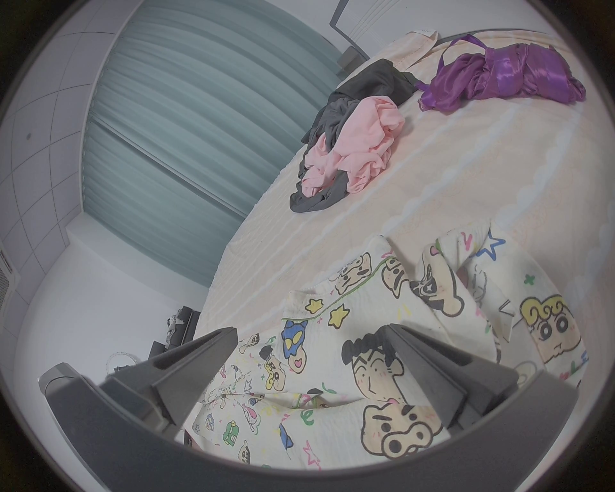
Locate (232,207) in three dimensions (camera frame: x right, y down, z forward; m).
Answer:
(-0.779, -0.398, 1.613)

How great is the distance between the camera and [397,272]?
0.392 ft

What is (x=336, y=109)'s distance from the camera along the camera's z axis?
268 millimetres

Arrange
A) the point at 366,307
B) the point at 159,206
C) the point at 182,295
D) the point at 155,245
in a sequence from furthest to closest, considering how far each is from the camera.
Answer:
the point at 182,295 → the point at 155,245 → the point at 159,206 → the point at 366,307

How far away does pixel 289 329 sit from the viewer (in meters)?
0.174

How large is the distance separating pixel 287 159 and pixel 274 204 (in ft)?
2.924

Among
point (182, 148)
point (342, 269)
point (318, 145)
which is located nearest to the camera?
point (342, 269)

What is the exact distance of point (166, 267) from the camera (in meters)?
2.063

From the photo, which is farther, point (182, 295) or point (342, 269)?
point (182, 295)

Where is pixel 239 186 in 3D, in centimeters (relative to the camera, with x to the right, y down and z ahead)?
(-66.1, -57.3, 149.8)

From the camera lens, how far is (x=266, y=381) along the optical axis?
6.63 inches

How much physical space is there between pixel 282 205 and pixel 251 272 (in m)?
0.261

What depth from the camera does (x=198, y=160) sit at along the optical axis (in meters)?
1.283

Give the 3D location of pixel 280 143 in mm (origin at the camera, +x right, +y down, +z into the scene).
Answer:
(-233, -889, 1297)

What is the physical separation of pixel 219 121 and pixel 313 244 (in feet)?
5.068

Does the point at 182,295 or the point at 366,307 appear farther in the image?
the point at 182,295

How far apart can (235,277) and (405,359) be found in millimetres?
650

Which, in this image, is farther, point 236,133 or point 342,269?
point 236,133

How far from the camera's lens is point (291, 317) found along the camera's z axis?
184mm

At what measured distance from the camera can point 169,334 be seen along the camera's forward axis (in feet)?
5.560

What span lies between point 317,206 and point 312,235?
0.234ft

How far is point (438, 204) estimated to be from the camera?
5.29 inches

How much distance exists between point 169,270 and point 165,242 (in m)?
0.600
